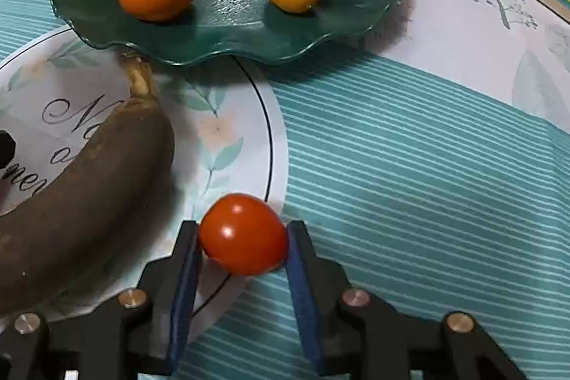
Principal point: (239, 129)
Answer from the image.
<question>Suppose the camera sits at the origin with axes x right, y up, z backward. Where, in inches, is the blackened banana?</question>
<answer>(-2.3, -1.0, -3.9)</answer>
